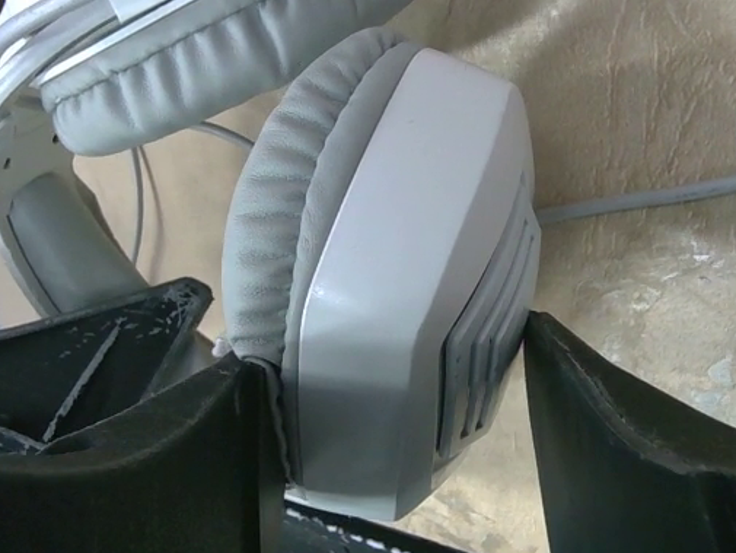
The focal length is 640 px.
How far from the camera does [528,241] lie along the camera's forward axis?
4.77 inches

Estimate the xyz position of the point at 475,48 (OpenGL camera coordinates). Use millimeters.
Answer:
(31, 64, -175)

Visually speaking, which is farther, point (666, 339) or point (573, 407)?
point (666, 339)

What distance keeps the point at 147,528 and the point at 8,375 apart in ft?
0.587

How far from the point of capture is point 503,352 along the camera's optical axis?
0.122 m

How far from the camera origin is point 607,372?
102mm

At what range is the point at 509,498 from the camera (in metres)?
0.250

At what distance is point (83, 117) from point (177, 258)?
0.213m

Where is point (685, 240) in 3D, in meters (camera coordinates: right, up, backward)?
(0.082, 0.009, -0.157)

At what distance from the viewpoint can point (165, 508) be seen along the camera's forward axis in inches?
2.75

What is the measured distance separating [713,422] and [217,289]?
0.284 meters

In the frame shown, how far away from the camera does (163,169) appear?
1.055ft

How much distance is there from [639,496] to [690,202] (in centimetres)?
10.6

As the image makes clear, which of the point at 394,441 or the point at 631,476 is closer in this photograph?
the point at 631,476

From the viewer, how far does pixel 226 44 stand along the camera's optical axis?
134 mm

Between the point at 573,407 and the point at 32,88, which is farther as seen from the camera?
the point at 32,88

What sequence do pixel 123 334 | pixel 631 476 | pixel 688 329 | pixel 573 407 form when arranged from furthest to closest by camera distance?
1. pixel 123 334
2. pixel 688 329
3. pixel 573 407
4. pixel 631 476

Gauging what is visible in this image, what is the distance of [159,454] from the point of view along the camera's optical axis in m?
0.071

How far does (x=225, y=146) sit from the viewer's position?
0.277 metres

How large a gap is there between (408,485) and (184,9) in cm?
10.4

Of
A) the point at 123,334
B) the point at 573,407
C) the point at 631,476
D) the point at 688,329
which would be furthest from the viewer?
the point at 123,334

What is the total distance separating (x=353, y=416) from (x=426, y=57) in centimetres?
6.5

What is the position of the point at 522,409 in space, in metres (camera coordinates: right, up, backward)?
(0.055, -0.047, -0.224)
